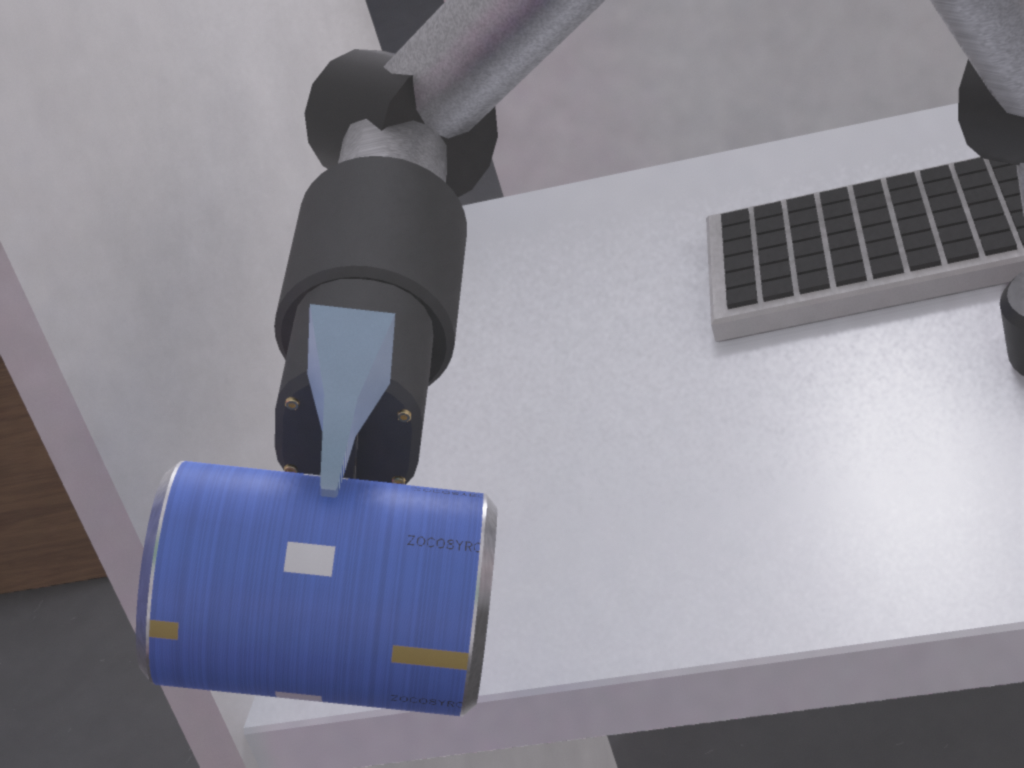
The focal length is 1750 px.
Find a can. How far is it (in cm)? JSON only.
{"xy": [316, 589], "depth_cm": 54.6}
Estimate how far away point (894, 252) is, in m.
0.914
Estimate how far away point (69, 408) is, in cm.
65.7
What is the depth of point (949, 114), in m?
1.081
